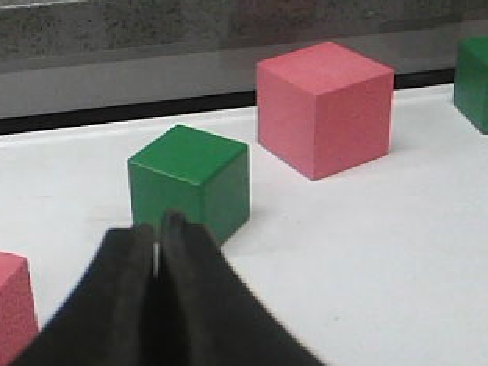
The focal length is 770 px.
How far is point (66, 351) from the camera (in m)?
0.08
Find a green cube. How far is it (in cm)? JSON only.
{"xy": [193, 172], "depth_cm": 39.9}
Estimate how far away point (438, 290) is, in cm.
37.7
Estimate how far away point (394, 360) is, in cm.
34.0
